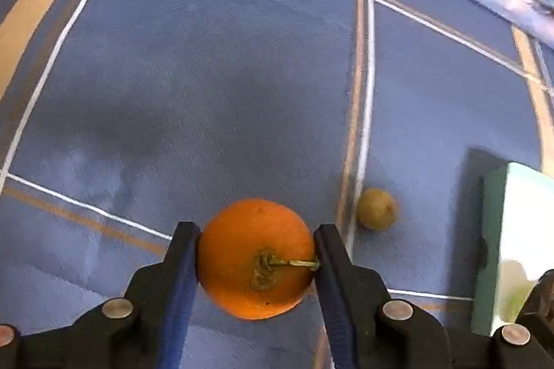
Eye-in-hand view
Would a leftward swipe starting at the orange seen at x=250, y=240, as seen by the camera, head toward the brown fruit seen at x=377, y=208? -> no
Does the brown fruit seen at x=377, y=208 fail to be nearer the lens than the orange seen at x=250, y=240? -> yes
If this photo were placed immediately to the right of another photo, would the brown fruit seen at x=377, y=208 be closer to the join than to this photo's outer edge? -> no
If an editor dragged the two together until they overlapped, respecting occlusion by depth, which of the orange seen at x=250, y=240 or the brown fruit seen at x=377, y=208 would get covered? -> the brown fruit
